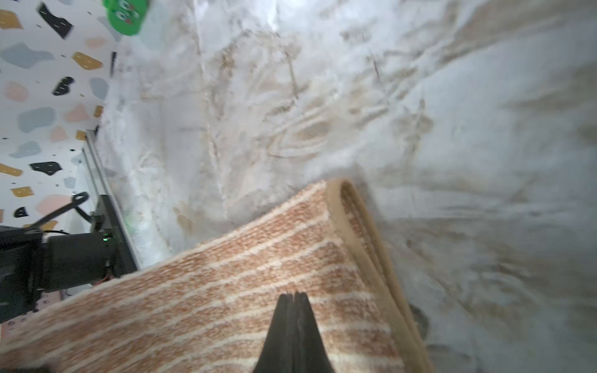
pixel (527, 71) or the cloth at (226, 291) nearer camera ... pixel (527, 71)
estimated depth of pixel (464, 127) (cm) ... 8.9
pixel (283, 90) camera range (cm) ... 14.7
